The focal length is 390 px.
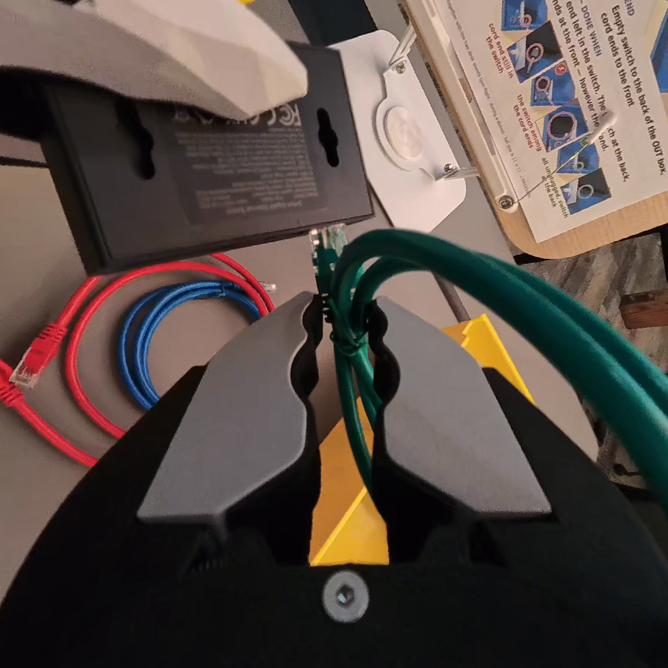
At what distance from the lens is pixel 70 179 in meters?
0.082

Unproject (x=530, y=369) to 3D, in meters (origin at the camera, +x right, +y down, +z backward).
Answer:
(0.301, 0.053, -0.591)

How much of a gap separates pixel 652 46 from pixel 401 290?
279 mm

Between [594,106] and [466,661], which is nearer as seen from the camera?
[466,661]

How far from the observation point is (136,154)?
8.8 cm

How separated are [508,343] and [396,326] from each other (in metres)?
0.512

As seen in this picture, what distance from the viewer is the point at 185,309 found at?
0.308 meters

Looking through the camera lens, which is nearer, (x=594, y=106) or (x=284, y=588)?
(x=284, y=588)

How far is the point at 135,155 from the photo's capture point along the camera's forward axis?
3.48 inches

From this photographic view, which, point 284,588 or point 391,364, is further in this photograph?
point 391,364

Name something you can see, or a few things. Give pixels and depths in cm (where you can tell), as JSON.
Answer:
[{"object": "blue cord", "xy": [145, 330]}, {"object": "instruction board", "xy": [594, 55], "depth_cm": 26.9}, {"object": "green ethernet cord", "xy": [351, 359]}, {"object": "red cord", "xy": [71, 351]}, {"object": "clear plug", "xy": [329, 240]}]

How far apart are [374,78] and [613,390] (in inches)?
19.47

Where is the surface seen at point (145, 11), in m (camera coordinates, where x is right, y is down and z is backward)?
(-0.031, -0.053, -0.065)

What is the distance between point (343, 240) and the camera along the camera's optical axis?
0.132 metres

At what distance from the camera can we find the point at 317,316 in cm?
12.8

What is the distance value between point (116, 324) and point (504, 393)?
0.889 feet

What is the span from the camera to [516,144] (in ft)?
1.024

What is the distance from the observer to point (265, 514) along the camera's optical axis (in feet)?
0.228
